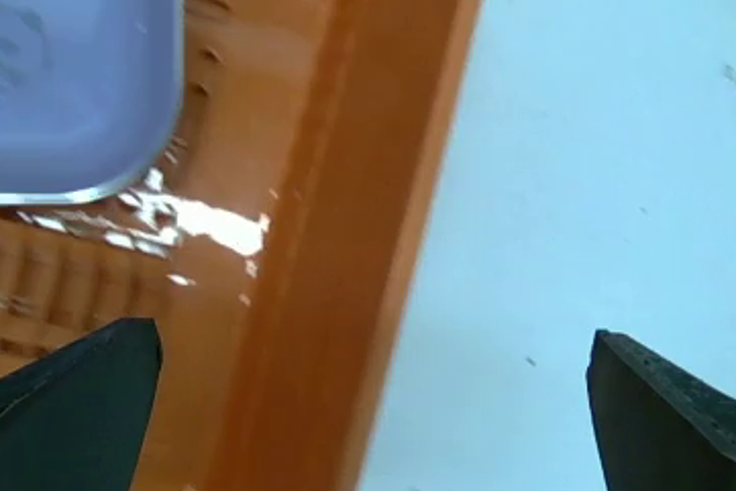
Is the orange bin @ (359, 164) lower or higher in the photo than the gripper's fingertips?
higher
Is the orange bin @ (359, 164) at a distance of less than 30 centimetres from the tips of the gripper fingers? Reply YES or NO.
YES
